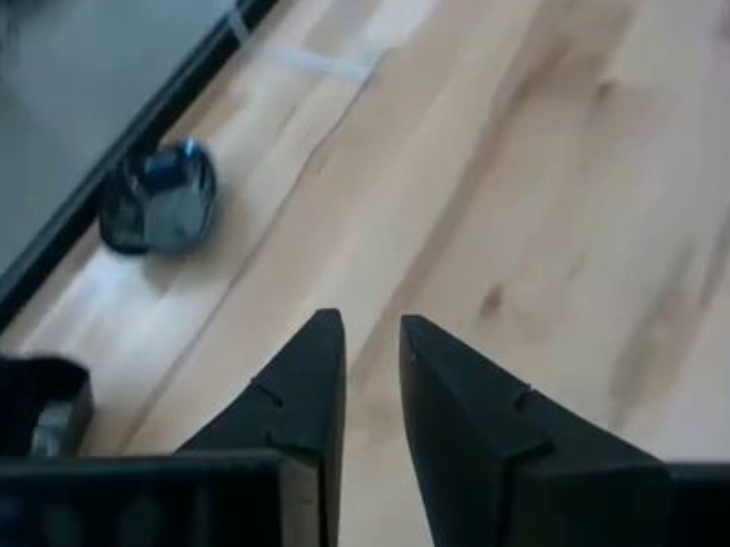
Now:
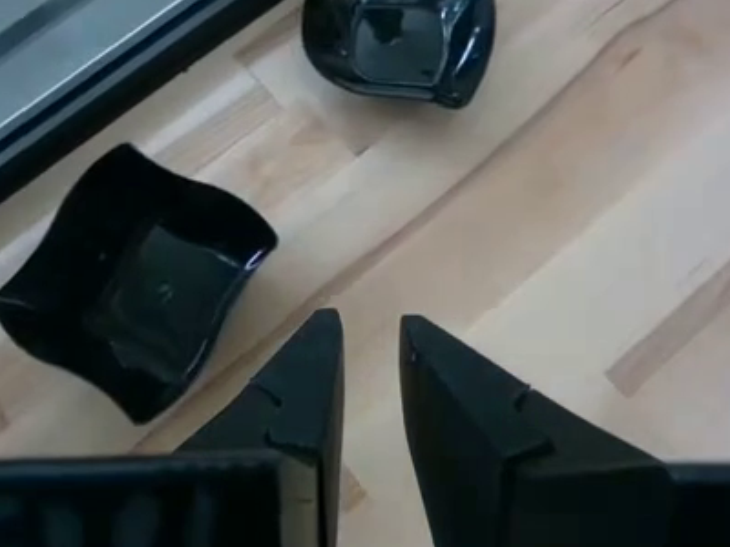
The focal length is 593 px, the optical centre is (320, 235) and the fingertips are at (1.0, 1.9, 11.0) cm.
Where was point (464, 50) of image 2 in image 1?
[209, 208]
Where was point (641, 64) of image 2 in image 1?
[329, 168]
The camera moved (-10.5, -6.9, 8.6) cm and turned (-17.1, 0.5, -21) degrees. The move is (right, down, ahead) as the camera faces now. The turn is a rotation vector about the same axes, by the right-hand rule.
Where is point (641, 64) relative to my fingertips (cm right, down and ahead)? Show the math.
Same point in image 1: (329, 168)
Lens distortion: small
With the camera's turn undone = (329, 168) rotated by (17.1, -0.5, 21) degrees = (384, -11)
Shift in x = 384 - 641 = -257 px
Pixels from centre = 384 - 320 = 64 px
Depth = (focal length * move right - pixels from centre * move ahead) / shift = (593 * (-10.5) - 64 * 8.6) / (-257) = (-6226.5 - 550.4) / (-257) = -6776.9 / (-257) = 26.4 cm
Right of the camera = (x - centre x) * depth / focal length = (641 - 320) * 26.4 / 593 = 14.3 cm
Down from the camera = (y - centre y) * depth / focal length = (64 - 235) * 26.4 / 593 = -7.6 cm
Offset = (right, down, depth) - fingertips = (14.3, -7.6, 26.4) - (1.0, 1.9, 11.0) = (13.3, -9.5, 15.4) cm
Between the fingers? no
